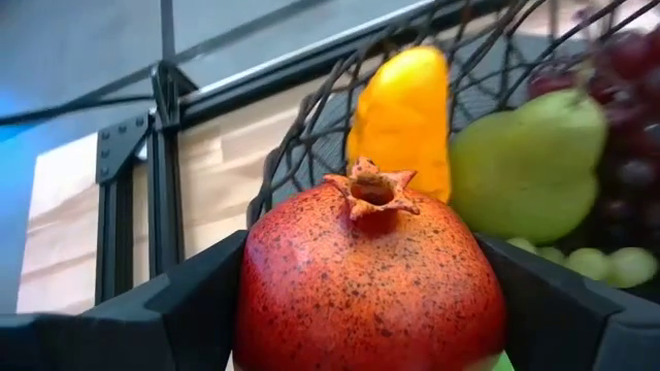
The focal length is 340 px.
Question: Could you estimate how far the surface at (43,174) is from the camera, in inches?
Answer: It's 15.0 inches away.

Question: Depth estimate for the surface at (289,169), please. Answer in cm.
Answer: It's 29.5 centimetres away.

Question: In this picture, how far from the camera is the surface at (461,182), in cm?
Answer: 18.4 centimetres, roughly.

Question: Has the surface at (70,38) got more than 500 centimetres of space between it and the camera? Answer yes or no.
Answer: No.

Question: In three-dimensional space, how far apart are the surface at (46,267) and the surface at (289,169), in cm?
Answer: That's roughly 27.8 centimetres.

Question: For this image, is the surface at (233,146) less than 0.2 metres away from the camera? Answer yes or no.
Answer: No.

